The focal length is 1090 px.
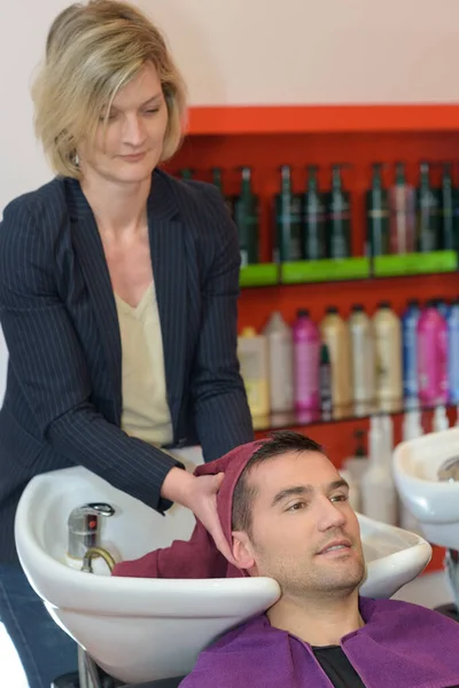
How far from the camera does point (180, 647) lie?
155cm

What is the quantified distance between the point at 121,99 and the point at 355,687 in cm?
99

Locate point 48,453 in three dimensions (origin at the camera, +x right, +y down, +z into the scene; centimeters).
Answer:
(-32, 19, 192)

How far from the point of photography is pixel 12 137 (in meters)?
2.63

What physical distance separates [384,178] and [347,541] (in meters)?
2.02

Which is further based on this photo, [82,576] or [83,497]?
[83,497]

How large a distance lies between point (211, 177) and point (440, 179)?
81 centimetres

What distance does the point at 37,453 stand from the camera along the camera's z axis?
75.9 inches

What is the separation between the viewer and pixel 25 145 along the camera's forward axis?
2.65m

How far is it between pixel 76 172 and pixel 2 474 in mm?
556

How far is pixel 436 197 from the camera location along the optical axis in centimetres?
335

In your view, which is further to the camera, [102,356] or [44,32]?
[44,32]

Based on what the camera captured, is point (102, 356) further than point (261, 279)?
No

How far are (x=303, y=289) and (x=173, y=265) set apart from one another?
1.38m

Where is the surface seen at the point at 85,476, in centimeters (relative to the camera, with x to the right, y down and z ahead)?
(-25, 23, 191)

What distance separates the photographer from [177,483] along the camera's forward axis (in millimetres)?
1742

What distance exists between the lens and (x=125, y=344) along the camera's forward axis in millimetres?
1934

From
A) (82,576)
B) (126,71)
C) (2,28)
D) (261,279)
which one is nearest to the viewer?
(82,576)

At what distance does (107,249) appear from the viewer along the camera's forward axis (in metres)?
1.95

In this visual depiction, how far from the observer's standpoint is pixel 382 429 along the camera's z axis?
3279mm

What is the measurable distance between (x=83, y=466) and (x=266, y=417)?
4.34ft

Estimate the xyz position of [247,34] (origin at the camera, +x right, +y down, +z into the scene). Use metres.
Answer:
(0.05, -0.85, 3.00)

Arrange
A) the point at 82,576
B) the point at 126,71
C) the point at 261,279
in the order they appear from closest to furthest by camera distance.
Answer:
the point at 82,576, the point at 126,71, the point at 261,279
